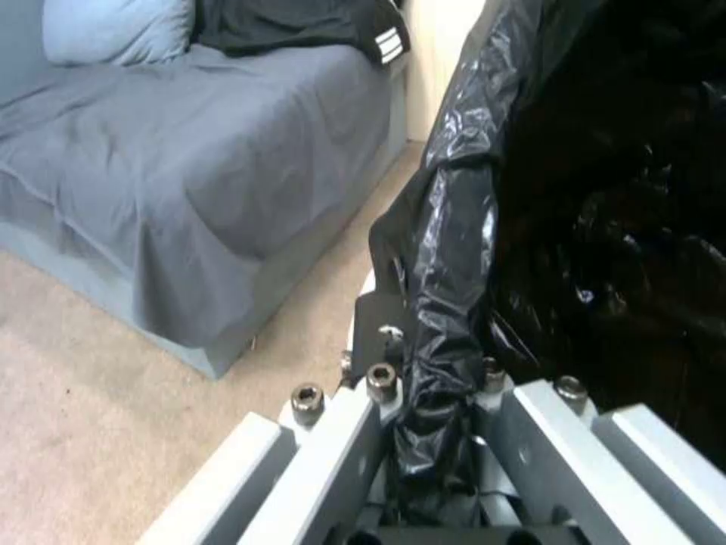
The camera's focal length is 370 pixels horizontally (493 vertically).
Compute the depth of pixel 82,483 in camera coordinates.
Options: 22.0 inches | 35.6 inches
22.0 inches

what depth is pixel 412,110 at
Options: 394.2 inches | 41.5 inches | 87.9 inches | 186.2 inches
41.5 inches

Which object, pixel 329,129 or pixel 125,497, has more distance to the camera?
Options: pixel 329,129 | pixel 125,497
pixel 329,129

Find the real distance, not the image one, between pixel 82,483 and pixel 412,110.
Options: 14.5 inches | 23.3 inches | 60.0 inches | 37.4 inches
37.4 inches

Can you tell how far pixel 77,474 is from the camera?
Options: 106.4 inches | 48.7 inches | 22.3 inches
22.3 inches

how far away is pixel 96,307 from the camera in this shot
Options: 33.4 inches | 19.3 inches
33.4 inches

Say the depth of pixel 363,170.
Options: 50.2 inches | 33.7 inches
33.7 inches

